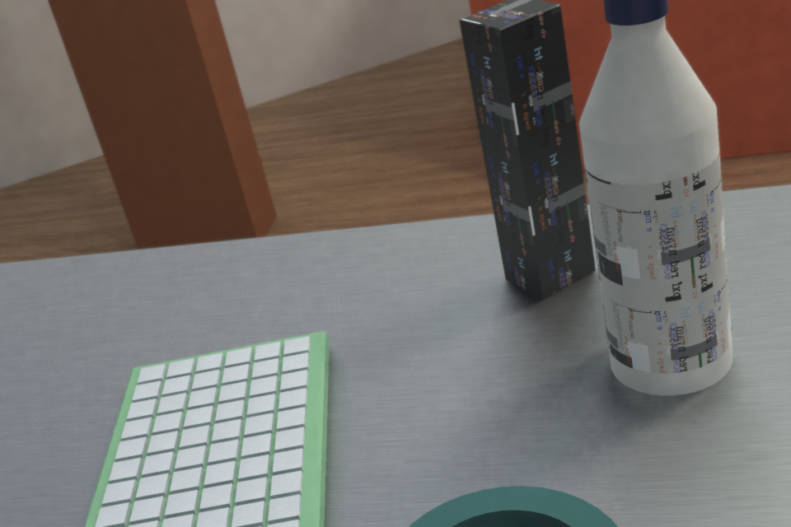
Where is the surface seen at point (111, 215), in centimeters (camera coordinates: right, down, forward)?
(-73.4, -12.5, 285.3)

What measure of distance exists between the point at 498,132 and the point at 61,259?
1.402ft

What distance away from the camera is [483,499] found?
493mm

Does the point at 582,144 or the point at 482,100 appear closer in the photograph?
the point at 582,144

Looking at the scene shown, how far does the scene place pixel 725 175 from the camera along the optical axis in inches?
93.12

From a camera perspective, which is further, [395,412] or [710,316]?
[395,412]

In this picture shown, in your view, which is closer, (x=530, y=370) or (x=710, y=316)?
(x=710, y=316)

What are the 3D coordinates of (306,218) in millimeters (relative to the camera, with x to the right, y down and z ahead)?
(-209, -106, 2600)

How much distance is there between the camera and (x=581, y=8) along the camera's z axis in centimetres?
231.4

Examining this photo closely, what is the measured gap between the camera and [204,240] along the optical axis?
2524 mm

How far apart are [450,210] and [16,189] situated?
138.3cm

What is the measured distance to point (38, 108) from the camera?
123.49 inches

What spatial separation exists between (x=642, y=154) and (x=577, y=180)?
0.532 feet

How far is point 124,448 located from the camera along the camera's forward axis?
2.090ft

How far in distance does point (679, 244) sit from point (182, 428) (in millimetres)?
303

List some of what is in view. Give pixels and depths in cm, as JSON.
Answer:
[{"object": "bottle", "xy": [657, 208], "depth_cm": 54.9}]

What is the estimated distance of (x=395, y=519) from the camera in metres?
0.56

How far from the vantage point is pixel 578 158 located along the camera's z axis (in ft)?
2.27
